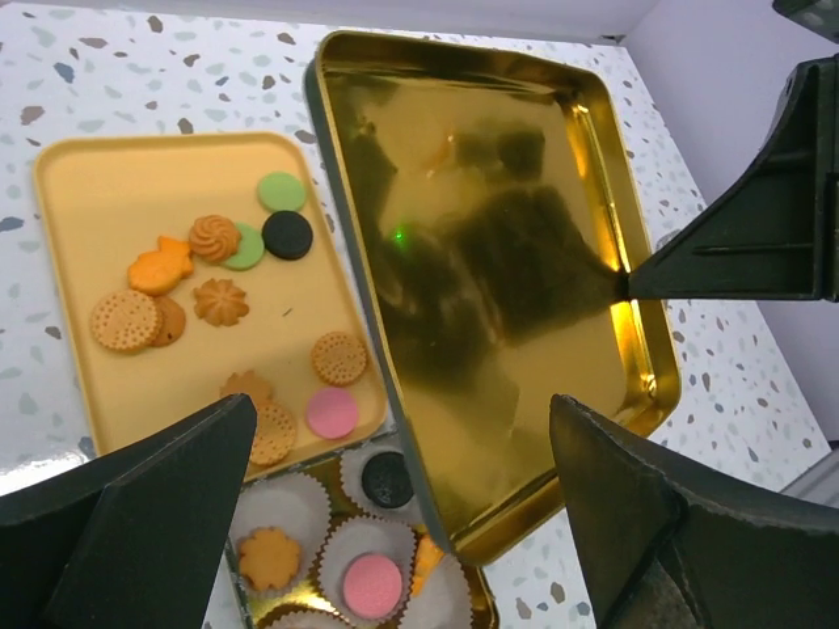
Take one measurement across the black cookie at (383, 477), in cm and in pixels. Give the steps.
Actual size: about 4.5 cm
Edge pixels: (377, 454), (393, 508)
Apparent size = sqrt((393 - 377)^2 + (508 - 454)^2) = 56 px
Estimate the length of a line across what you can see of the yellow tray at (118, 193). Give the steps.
Actual size: about 22.0 cm
Edge pixels: (71, 329), (342, 268)
Apparent size = sqrt((342 - 71)^2 + (329 - 268)^2) = 278 px
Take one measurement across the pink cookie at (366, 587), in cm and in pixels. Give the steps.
Actual size: about 4.4 cm
Edge pixels: (344, 587), (401, 587)
Apparent size = 401 - 344 = 57 px
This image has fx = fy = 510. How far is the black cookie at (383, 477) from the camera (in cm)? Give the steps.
Depth = focal length * actual size / apparent size = 510 * 4.5 / 56 = 41.0 cm
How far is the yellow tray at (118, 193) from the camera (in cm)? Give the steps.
Depth = focal length * actual size / apparent size = 510 * 22.0 / 278 = 40.4 cm
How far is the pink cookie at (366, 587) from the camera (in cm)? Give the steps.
Depth = focal length * actual size / apparent size = 510 * 4.4 / 57 = 39.4 cm
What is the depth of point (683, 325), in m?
0.677
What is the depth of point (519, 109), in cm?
23.8
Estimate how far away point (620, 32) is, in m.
0.857
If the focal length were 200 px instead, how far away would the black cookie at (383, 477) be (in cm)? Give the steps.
Depth = focal length * actual size / apparent size = 200 * 4.5 / 56 = 16.1 cm
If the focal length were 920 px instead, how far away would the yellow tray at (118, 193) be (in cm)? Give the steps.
Depth = focal length * actual size / apparent size = 920 * 22.0 / 278 = 72.8 cm
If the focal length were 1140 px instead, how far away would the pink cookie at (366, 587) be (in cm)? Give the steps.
Depth = focal length * actual size / apparent size = 1140 * 4.4 / 57 = 88.0 cm
